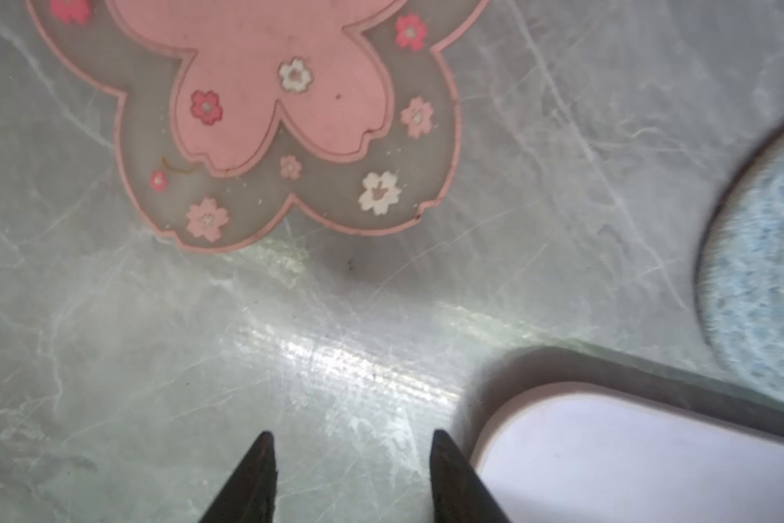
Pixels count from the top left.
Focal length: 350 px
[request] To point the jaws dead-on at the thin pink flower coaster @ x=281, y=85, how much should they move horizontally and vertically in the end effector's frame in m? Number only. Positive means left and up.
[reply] [0.023, 0.082]
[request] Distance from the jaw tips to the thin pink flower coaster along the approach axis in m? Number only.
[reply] 0.069
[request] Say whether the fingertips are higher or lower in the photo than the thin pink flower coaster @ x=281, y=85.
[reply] lower
